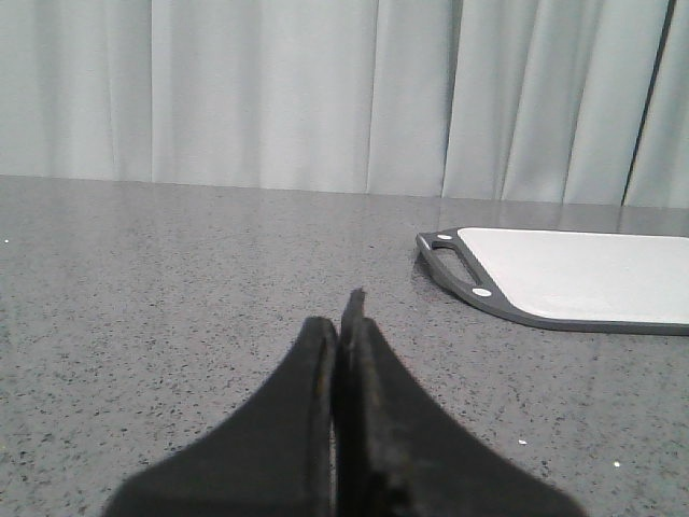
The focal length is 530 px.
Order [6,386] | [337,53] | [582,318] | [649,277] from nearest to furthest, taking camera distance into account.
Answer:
1. [6,386]
2. [582,318]
3. [649,277]
4. [337,53]

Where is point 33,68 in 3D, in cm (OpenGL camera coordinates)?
(-42.3, 22.5, -72.2)

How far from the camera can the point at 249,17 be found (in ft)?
2.35

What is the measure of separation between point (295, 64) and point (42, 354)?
20.74 inches

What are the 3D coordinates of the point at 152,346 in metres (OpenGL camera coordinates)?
(-0.123, -0.071, -0.339)

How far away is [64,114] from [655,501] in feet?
2.59

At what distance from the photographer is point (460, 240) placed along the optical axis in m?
0.57

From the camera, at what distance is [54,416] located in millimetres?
268

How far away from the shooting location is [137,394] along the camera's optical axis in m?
0.29

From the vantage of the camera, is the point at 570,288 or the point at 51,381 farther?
the point at 570,288

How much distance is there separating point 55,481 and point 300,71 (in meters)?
0.61

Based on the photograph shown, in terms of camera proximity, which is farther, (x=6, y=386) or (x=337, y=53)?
(x=337, y=53)

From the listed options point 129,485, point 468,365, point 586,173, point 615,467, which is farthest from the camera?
point 586,173

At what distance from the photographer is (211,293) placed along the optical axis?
16.53 inches

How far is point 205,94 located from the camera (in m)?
0.74

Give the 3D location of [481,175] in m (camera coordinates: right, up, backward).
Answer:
(0.205, 0.090, -0.796)

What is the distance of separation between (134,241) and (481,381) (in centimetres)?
37.3

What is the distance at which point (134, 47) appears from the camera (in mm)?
718

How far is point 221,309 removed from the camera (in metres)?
0.39

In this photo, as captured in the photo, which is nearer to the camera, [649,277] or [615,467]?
[615,467]

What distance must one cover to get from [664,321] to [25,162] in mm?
809

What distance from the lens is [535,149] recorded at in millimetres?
790
